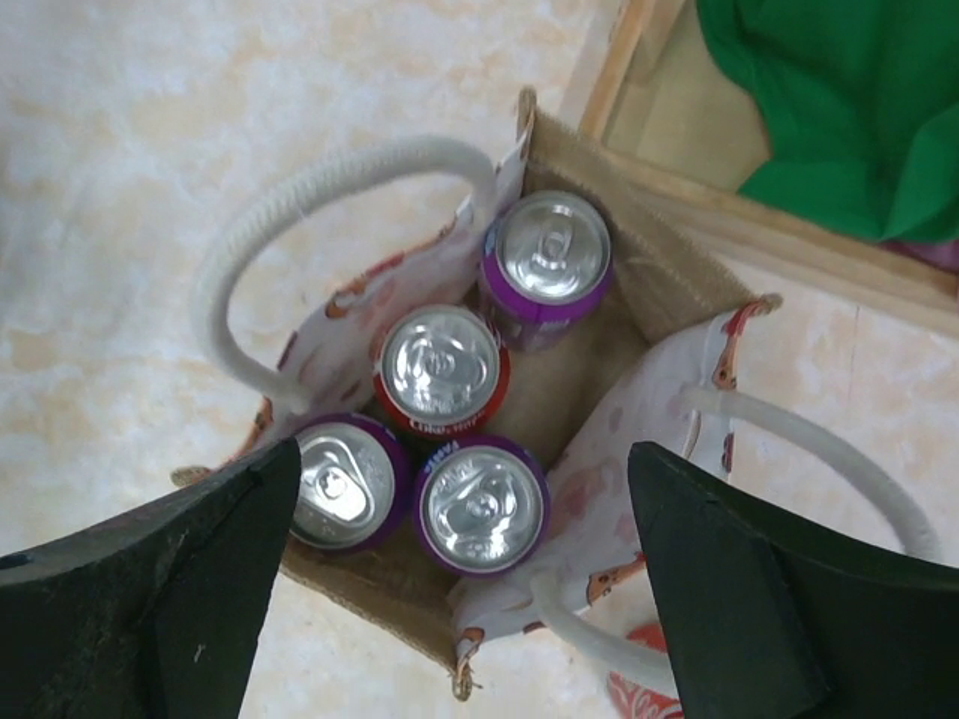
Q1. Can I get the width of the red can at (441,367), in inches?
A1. I'd estimate 2.4 inches.

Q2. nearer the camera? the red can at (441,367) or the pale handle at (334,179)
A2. I'd say the pale handle.

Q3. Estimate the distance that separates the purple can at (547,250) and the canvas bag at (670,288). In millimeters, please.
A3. My estimate is 60 millimeters.

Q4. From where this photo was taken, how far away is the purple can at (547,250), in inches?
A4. The purple can at (547,250) sits about 10.8 inches away.

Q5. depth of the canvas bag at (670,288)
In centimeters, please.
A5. I'd estimate 27.3 centimeters.

